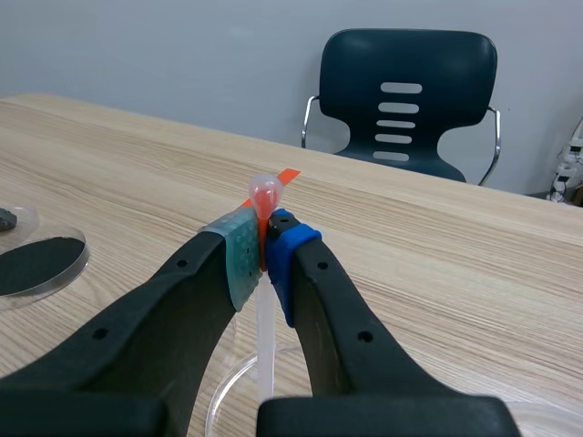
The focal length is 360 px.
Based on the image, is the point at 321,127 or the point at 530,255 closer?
the point at 530,255

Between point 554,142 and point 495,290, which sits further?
point 554,142

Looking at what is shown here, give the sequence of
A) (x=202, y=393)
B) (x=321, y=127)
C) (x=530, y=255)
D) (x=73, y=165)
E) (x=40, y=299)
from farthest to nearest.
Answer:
1. (x=321, y=127)
2. (x=73, y=165)
3. (x=530, y=255)
4. (x=40, y=299)
5. (x=202, y=393)

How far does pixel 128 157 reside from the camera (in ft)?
1.54

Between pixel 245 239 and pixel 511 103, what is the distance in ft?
4.49

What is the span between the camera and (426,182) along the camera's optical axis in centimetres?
41.0

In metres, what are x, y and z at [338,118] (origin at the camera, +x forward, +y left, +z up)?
(1.056, -0.122, 0.290)

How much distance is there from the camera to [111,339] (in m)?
0.06

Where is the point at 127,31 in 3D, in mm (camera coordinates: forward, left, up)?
(915, 442, 482)

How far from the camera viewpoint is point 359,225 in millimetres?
343

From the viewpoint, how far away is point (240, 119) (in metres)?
1.09

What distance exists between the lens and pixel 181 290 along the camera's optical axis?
0.08 m

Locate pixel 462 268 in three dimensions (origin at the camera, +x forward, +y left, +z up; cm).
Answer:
(29.3, -13.6, -4.3)

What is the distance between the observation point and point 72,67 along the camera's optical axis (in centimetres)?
94.4

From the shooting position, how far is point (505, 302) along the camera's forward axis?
0.26 metres

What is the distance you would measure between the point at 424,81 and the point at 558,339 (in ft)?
2.75

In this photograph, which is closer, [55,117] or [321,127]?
[55,117]

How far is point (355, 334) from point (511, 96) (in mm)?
1378

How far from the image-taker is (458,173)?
102.3cm

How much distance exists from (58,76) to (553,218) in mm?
1147

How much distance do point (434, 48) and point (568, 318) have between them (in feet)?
2.71

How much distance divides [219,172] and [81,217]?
0.16 meters

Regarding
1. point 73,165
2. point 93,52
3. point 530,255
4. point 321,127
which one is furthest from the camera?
point 321,127
